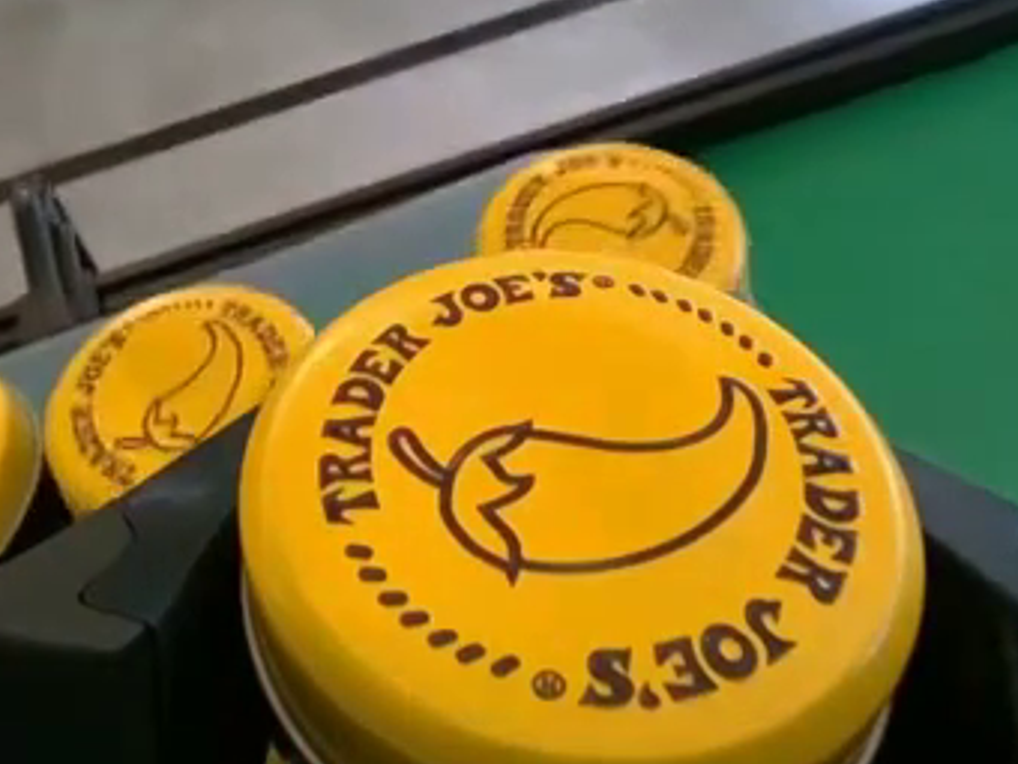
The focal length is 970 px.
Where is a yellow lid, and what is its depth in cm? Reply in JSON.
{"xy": [579, 513], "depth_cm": 6.8}
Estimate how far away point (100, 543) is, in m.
0.07
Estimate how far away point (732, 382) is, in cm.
7.6
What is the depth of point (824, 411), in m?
0.07
